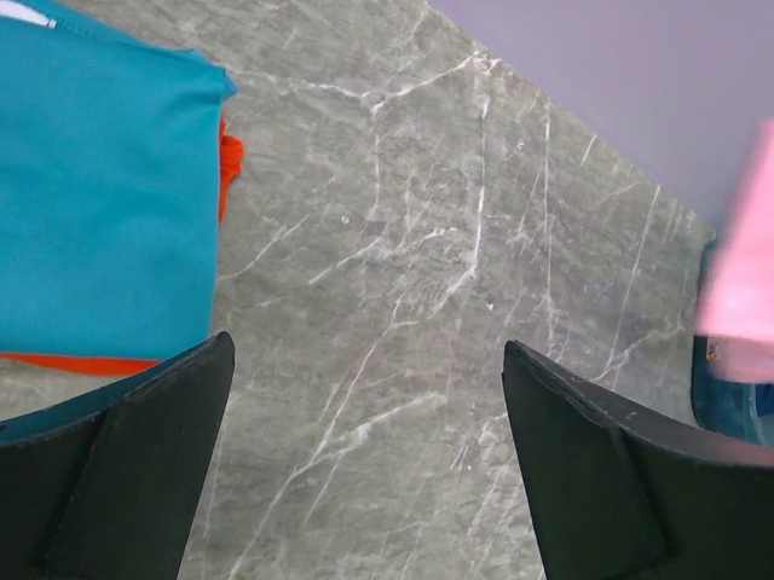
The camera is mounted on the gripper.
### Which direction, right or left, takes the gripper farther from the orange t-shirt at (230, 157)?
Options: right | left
right

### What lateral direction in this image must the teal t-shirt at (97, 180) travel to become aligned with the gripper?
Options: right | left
right

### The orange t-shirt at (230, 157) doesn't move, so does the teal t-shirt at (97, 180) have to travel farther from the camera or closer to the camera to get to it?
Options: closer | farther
farther

